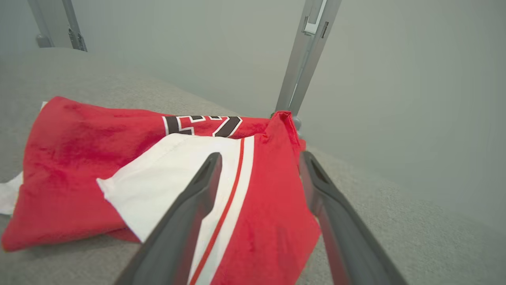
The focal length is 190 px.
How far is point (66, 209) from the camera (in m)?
0.129
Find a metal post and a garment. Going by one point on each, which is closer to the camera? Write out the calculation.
Metal post: pixel (304, 51), depth ≈ 45.2 cm
Garment: pixel (79, 150), depth ≈ 15.9 cm
Comparison: 15.9 < 45.2
Answer: garment
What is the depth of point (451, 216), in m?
0.241
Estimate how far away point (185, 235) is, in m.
0.064
